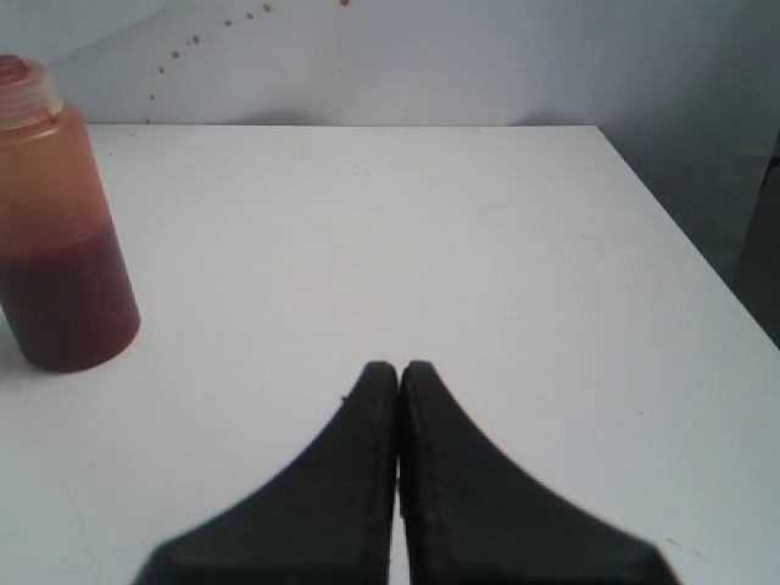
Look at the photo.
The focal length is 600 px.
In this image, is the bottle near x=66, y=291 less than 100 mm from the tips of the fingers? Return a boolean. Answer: False
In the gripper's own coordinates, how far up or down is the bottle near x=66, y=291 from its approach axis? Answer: 59 mm down
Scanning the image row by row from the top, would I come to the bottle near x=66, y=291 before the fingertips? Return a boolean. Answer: True
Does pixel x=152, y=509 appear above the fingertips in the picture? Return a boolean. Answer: False
